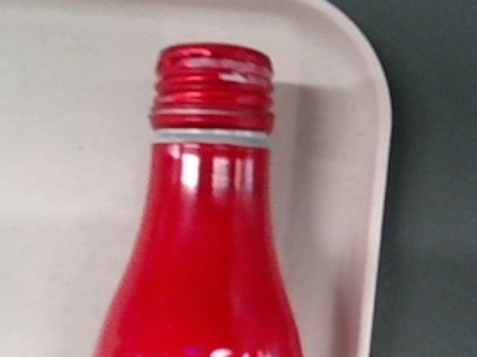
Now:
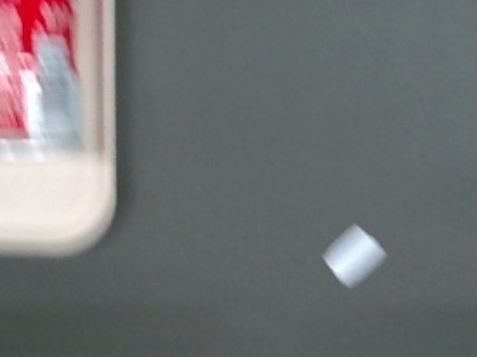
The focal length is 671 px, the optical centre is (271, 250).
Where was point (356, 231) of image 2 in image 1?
out of view
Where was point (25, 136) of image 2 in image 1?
out of view
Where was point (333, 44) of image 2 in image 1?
out of view
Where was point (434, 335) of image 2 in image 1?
out of view
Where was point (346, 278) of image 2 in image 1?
out of view
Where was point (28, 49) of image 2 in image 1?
out of view
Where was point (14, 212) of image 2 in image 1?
out of view
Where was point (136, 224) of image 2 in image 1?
out of view
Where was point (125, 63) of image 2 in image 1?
out of view
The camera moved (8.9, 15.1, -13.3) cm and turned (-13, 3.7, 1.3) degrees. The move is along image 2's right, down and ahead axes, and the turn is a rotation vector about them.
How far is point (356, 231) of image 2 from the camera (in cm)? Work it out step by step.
Match in image 1: out of view, so can't triangulate
Estimated depth ~ 38.4 cm
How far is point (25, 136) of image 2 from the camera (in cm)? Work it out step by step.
Match in image 1: out of view, so can't triangulate
Estimated depth ~ 31.2 cm
